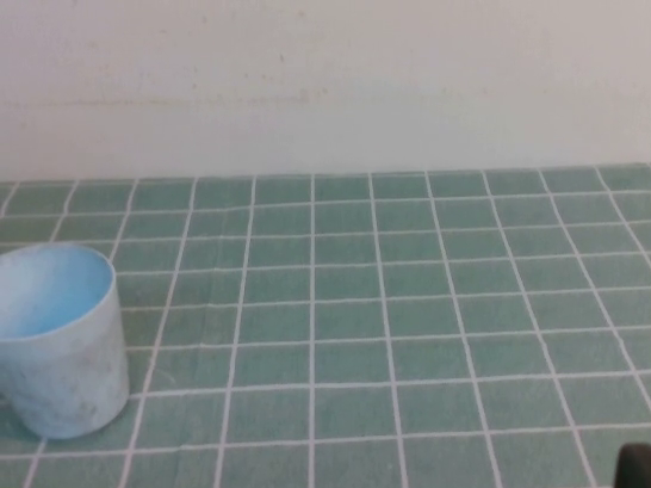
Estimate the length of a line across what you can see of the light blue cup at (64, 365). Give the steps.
Actual size ≈ 10.2 cm
Endpoints: (64, 244), (64, 439)
Size in the image = 439 − 244 = 195 px
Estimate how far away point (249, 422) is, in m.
0.391
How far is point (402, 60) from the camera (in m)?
0.532
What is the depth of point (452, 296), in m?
0.477
